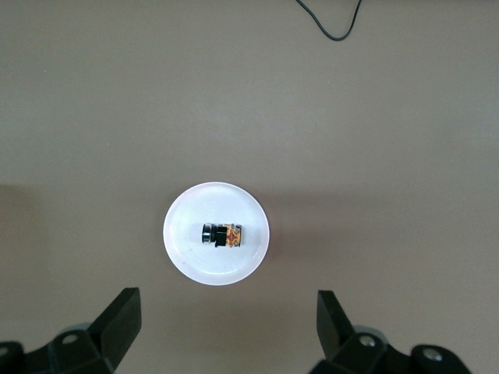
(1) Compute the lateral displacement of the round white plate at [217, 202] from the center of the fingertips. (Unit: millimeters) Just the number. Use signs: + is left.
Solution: 46
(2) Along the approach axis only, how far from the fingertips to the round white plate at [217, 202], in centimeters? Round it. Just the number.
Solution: 37
